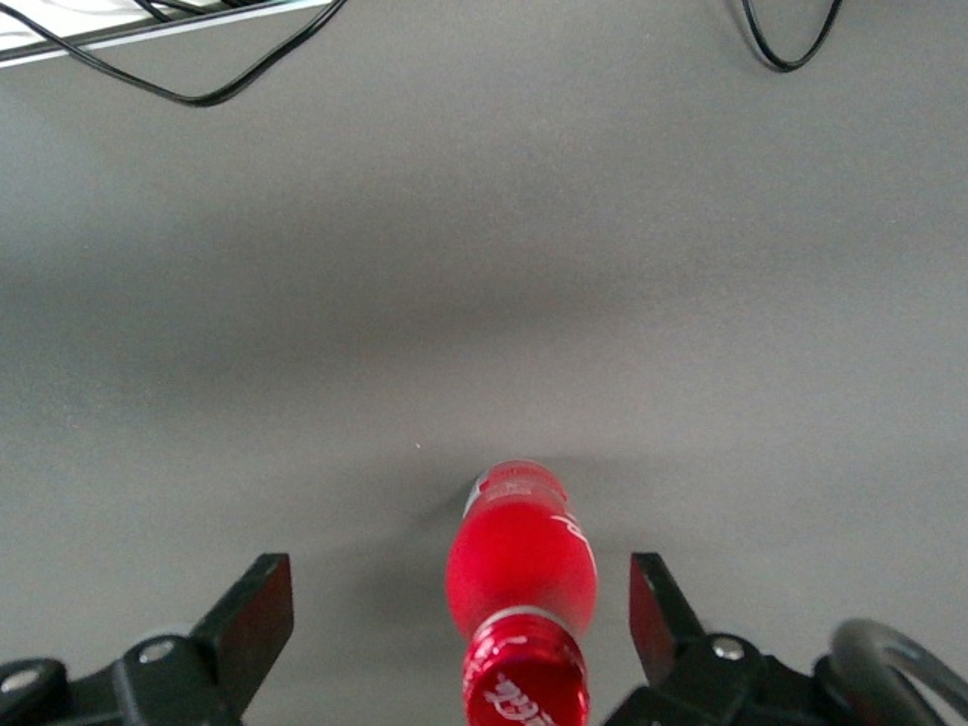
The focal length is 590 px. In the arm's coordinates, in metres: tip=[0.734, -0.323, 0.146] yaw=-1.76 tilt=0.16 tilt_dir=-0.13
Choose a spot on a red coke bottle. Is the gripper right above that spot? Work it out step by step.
Red coke bottle: at (522, 563)
Where the gripper would land: (464, 524)
Error right in the image ≈ 0.018 m
Error up in the image ≈ -0.006 m
Image right, in the arm's axes = (cos(yaw), sin(yaw)) = (cos(-1.76), sin(-1.76)) = (-0.188, -0.982)
Image up, in the arm's axes = (-sin(yaw), cos(yaw)) = (0.982, -0.188)
Move = error right × image right + error up × image up = 0.018 × (-0.188, -0.982) + (-0.006) × (0.982, -0.188) = (-0.009, -0.017) m
Target = tip + move = (0.734, -0.323) + (-0.009, -0.017) = (0.725, -0.340) m
Distance to move = √((-0.009)² + (-0.017)²) = 0.019 m
Lined up (within 0.02 m)? 0.019 < 0.02, so yes
